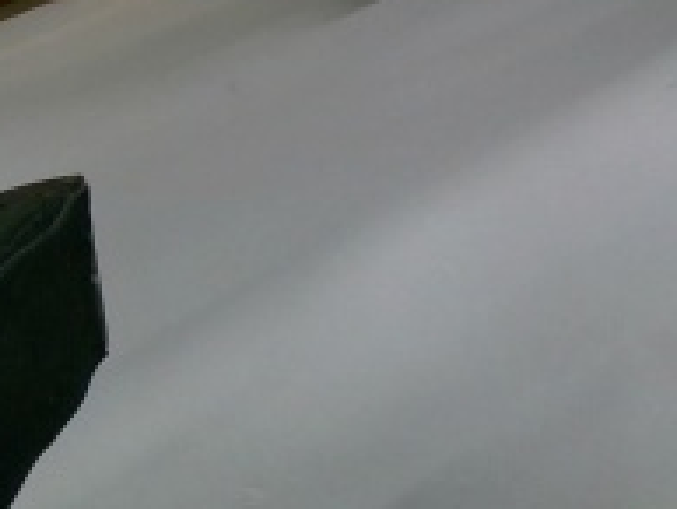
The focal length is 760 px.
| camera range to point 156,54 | 21cm. |
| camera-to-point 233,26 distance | 21cm. |
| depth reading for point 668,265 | 15cm. |
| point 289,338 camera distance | 15cm. |
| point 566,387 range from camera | 14cm. |
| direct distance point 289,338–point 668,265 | 8cm. |
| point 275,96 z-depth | 19cm. |
